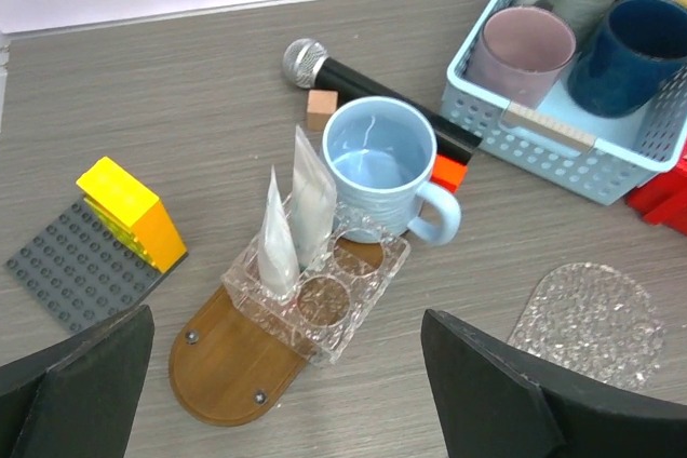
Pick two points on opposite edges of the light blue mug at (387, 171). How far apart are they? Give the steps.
Real size ≈ 11.7 cm
Edges: (362, 98), (407, 229)
Apparent size = √((407 - 362)² + (229 - 98)²) = 139 px
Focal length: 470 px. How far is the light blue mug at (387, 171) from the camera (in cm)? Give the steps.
Depth = focal length · real size / apparent size = 470 · 11.7 / 139 = 39.6 cm
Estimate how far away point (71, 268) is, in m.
0.441
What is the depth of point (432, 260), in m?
0.450
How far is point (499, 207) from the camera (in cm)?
47.1
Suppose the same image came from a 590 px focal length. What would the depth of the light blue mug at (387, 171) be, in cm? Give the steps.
Depth = focal length · real size / apparent size = 590 · 11.7 / 139 = 49.7 cm
